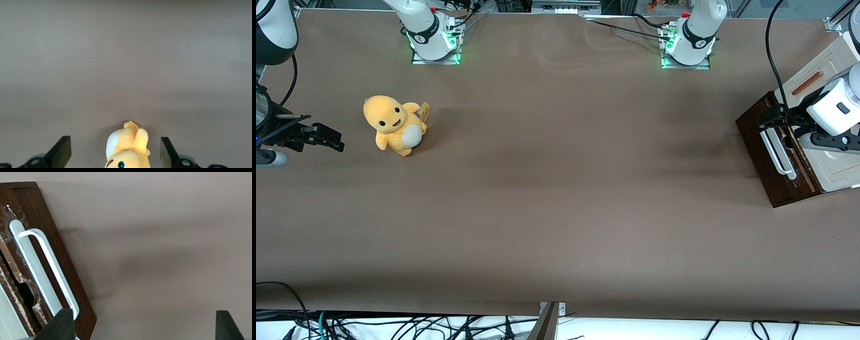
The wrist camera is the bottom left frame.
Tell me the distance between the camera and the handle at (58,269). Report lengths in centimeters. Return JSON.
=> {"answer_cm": 39.1}
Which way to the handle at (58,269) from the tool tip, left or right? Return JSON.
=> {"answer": "left"}
